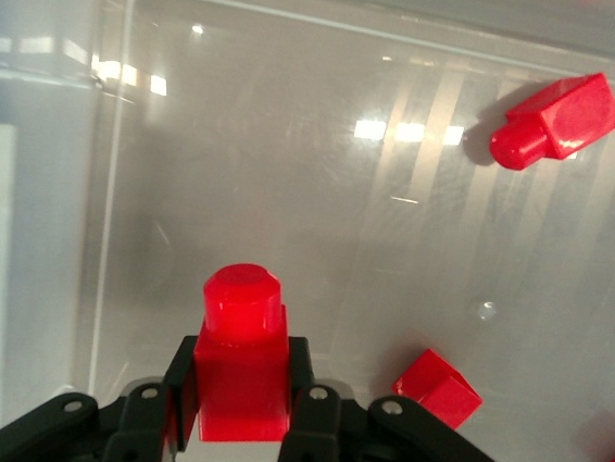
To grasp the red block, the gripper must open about 0.031 meters.
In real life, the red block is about 0.060 meters long.
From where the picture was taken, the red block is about 0.135 meters away.
